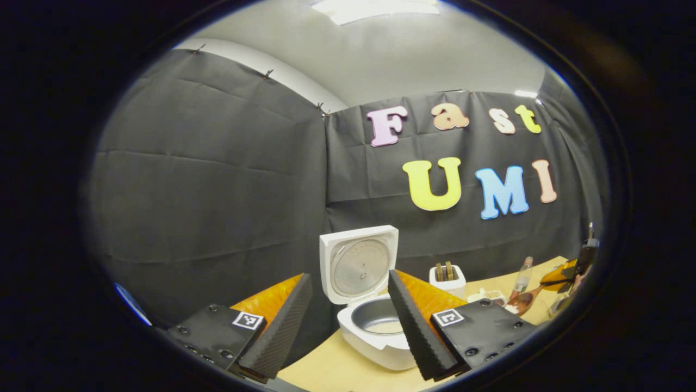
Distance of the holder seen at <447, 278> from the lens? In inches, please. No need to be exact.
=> approx. 21 inches
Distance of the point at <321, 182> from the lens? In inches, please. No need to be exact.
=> approx. 46 inches
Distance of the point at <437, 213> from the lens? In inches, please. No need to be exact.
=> approx. 34 inches
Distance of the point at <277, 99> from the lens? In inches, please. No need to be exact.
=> approx. 36 inches
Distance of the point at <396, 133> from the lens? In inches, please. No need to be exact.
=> approx. 42 inches
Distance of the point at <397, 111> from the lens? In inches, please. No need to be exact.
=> approx. 43 inches
